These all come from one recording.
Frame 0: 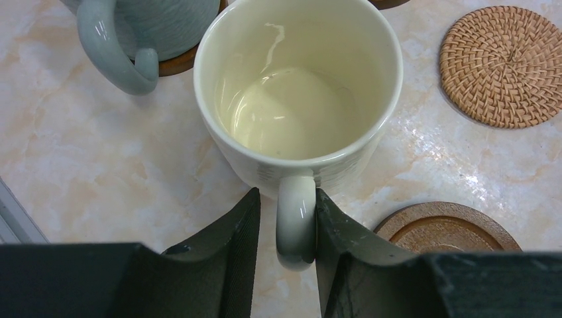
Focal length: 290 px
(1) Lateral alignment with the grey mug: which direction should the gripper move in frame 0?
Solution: left
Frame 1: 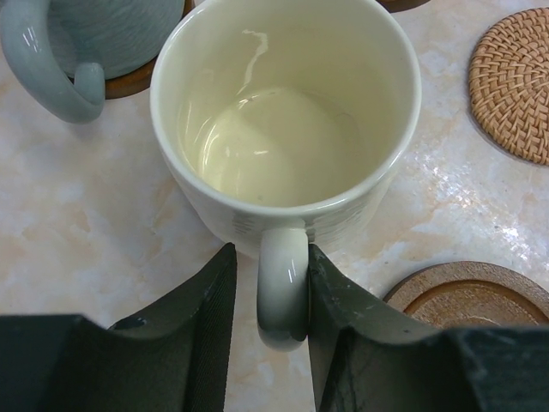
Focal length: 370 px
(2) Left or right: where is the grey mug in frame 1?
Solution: left
